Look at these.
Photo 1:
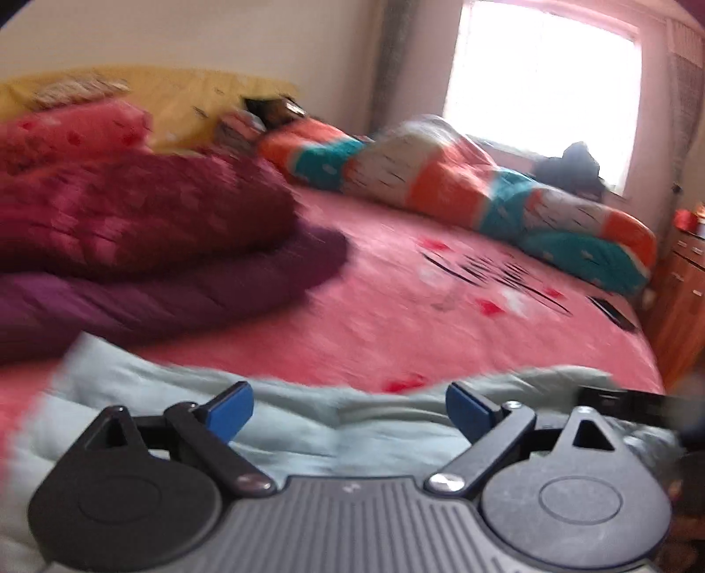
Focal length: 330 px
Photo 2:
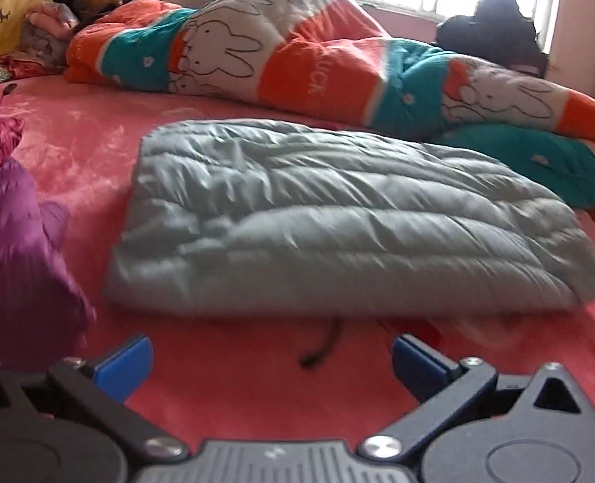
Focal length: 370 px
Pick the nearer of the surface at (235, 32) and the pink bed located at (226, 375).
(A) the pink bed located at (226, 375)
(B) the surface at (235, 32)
(A)
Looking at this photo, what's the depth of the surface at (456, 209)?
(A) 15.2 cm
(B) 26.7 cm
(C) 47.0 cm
(B)
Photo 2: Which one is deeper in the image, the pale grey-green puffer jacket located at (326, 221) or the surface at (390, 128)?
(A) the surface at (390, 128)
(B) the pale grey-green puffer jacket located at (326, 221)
(A)
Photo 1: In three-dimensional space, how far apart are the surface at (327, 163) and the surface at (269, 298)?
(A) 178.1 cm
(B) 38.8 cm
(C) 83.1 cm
(C)
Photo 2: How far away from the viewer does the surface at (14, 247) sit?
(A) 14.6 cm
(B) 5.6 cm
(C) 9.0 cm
(A)
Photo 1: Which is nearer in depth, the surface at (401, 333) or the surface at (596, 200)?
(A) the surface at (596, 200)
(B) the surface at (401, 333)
(B)
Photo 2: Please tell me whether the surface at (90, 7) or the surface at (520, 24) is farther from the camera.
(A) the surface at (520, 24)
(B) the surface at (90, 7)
(B)
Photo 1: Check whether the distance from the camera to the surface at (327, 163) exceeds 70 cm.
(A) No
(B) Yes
(B)
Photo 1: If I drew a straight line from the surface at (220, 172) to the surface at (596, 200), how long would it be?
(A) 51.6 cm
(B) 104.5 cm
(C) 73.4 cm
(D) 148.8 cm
(B)
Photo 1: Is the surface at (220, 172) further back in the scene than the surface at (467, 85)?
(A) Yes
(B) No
(B)
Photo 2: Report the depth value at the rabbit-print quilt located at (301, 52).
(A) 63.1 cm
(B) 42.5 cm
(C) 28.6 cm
(A)
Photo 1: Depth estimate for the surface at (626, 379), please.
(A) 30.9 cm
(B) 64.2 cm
(A)
